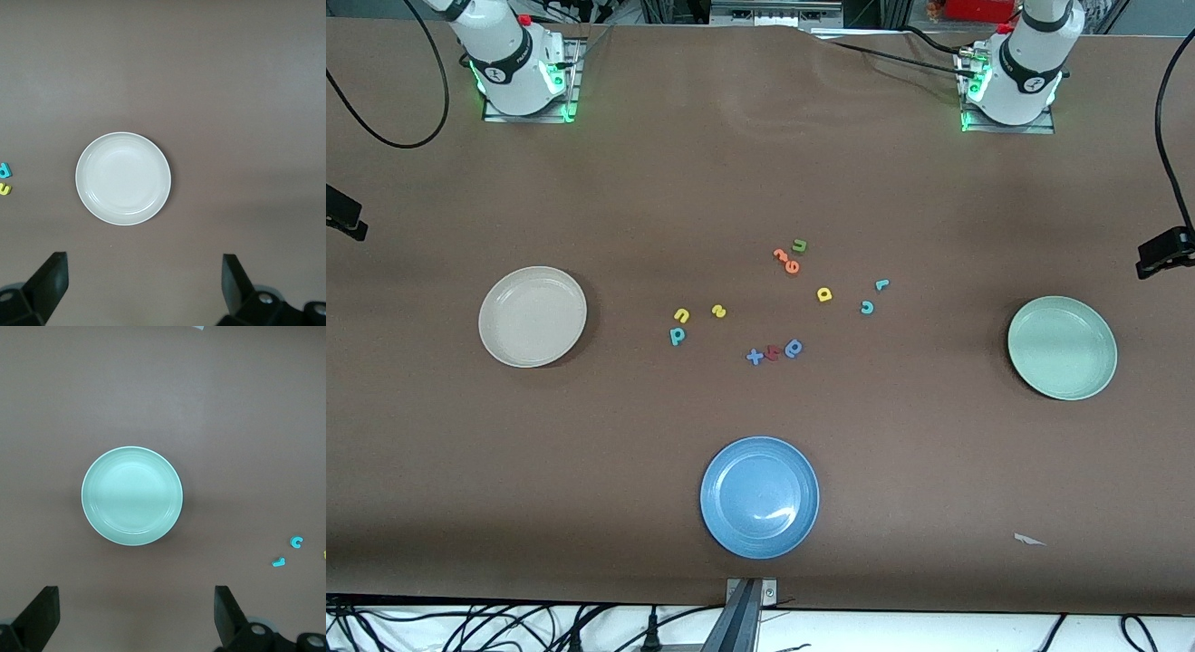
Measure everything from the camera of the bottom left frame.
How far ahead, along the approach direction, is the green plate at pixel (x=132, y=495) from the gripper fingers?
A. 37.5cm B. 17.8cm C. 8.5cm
A.
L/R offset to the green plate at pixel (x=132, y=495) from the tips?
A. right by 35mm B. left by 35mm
B.
